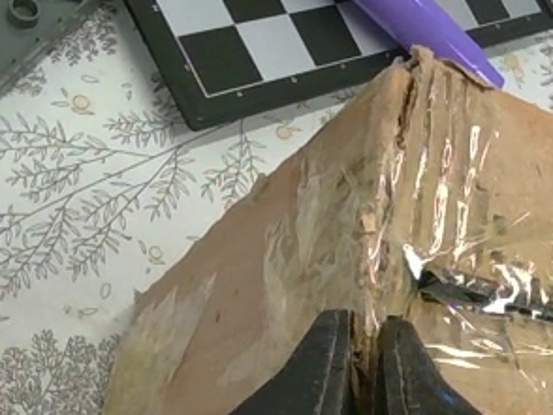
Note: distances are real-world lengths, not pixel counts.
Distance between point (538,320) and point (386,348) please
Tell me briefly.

Around 53 millimeters.

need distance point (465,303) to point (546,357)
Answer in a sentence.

They're about 24 millimeters apart.

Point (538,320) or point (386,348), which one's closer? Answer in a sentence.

The closer one is point (386,348).

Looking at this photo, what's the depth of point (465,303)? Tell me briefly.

Somewhere near 152 millimeters.

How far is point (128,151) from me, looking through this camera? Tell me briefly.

Close to 376 millimeters.

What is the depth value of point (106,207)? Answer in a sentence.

The depth is 361 millimeters.

